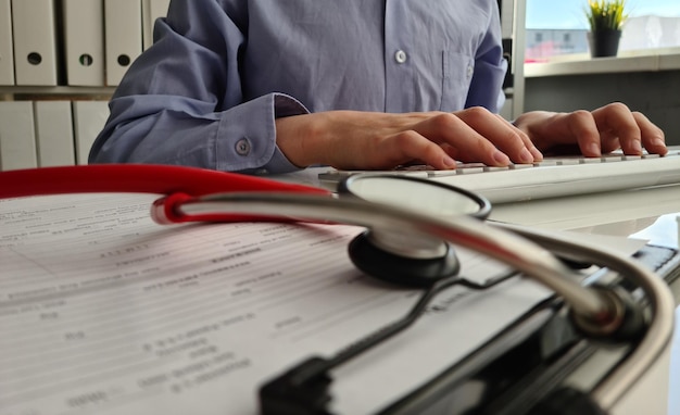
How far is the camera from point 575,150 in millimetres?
688

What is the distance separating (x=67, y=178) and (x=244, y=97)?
627 mm

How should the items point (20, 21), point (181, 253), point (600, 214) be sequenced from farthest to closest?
point (20, 21) > point (600, 214) > point (181, 253)

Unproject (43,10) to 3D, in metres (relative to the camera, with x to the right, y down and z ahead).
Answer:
(-0.56, -0.38, 1.11)

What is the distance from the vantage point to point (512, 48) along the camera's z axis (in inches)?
68.1

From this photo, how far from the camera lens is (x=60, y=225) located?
0.35 m

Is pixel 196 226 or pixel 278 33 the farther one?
pixel 278 33

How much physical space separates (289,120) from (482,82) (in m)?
0.62

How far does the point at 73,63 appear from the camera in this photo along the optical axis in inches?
45.9

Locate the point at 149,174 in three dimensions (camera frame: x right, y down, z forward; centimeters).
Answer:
(-10, -2, 29)

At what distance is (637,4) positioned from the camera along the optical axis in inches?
71.4

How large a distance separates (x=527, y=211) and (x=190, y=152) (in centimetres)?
37

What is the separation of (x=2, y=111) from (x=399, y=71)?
0.77m

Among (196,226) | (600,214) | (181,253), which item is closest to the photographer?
(181,253)

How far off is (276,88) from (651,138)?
0.50 meters

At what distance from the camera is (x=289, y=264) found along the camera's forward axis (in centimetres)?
24

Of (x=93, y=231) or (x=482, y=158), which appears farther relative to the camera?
(x=482, y=158)

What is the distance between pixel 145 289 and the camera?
0.21m

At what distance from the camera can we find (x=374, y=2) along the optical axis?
34.5 inches

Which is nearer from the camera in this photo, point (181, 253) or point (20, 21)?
point (181, 253)

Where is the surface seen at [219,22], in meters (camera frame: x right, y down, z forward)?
(-0.16, -0.25, 0.78)

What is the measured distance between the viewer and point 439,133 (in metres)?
0.54

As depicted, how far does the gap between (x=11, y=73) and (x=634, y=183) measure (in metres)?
1.10
